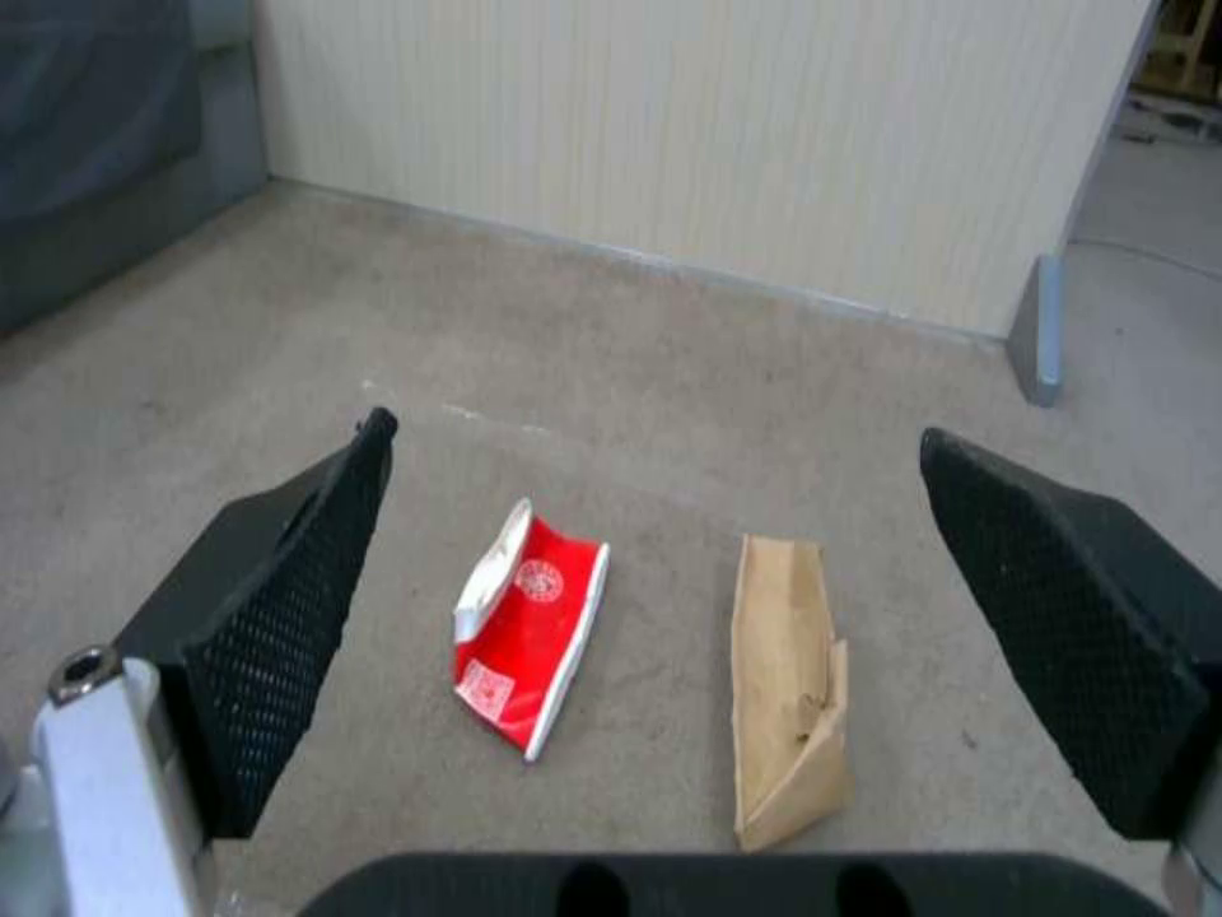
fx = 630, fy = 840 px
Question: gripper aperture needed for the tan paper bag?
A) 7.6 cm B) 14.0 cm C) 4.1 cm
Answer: A)

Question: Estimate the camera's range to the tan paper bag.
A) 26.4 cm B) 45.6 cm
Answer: B)

